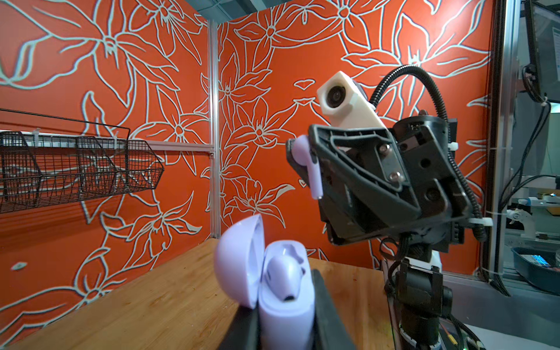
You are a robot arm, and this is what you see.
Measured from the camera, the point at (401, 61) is 25.9 inches away.
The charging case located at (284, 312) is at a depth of 2.4 inches.
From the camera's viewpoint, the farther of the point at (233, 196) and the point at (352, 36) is the point at (233, 196).
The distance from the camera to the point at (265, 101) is 33.3 inches.
